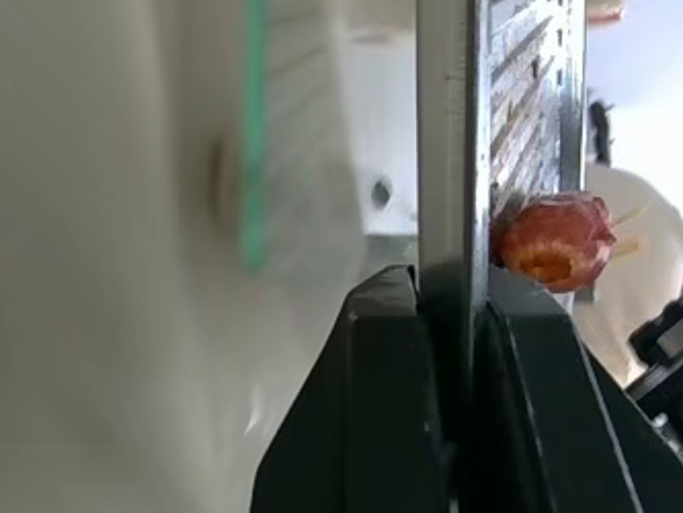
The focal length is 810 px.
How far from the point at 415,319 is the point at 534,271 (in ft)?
0.20

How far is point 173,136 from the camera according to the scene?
6.29 inches

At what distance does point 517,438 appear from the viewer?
64 millimetres

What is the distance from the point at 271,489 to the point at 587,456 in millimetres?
25

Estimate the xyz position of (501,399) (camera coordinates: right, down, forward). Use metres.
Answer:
(0.014, 0.012, 0.069)

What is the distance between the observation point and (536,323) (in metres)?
0.07

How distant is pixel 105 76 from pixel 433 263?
90 mm

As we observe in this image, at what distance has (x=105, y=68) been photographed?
0.14 m

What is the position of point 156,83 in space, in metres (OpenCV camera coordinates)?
(-0.035, -0.033, 0.155)

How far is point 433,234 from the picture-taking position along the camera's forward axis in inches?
2.95

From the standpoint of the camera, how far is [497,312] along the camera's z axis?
0.07m

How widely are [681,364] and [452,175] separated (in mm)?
179

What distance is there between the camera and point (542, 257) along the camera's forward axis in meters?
0.13

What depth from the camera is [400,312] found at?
7.5 cm

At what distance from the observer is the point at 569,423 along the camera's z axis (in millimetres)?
64

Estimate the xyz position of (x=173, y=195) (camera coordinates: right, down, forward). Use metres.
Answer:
(-0.033, -0.012, 0.160)

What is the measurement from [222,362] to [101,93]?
0.06 m
